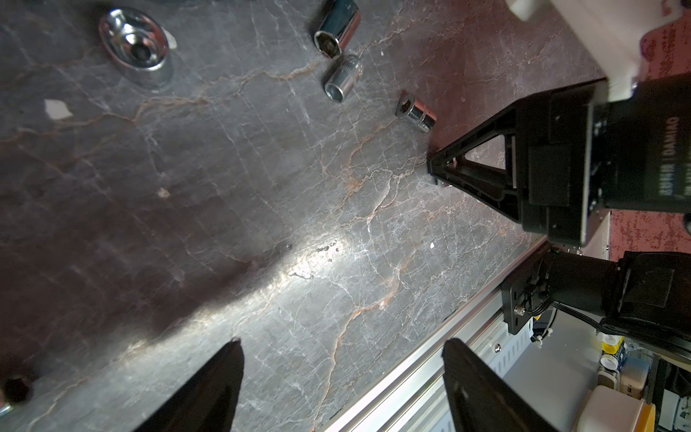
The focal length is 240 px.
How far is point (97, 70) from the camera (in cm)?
9.8
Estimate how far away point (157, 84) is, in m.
0.108
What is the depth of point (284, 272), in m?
0.148
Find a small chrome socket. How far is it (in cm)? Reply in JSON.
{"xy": [411, 108], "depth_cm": 16.8}
